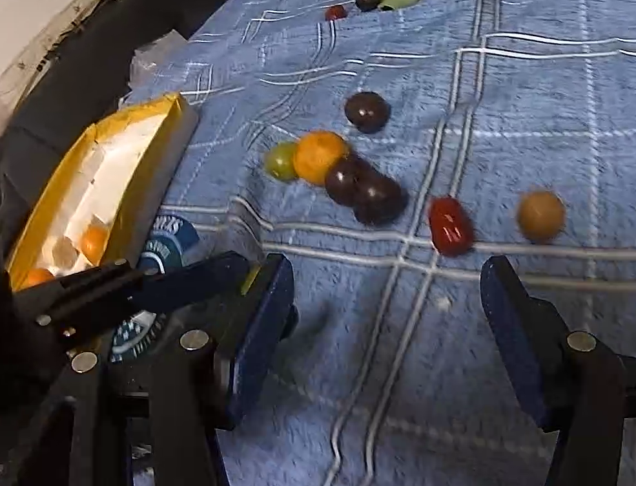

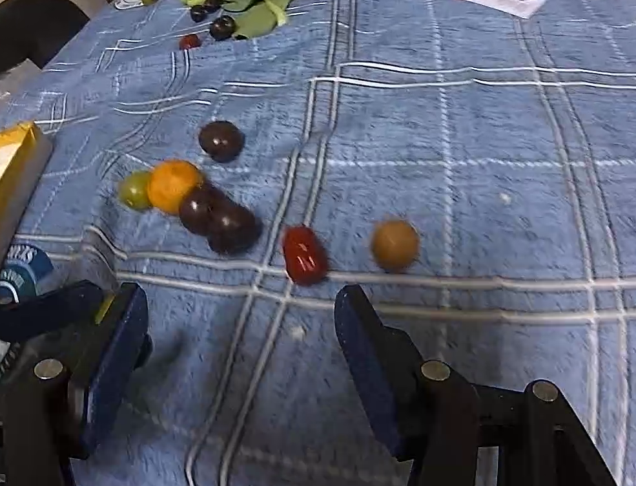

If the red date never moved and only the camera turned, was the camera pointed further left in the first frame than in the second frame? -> yes
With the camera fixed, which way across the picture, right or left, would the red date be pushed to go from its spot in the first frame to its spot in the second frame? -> left
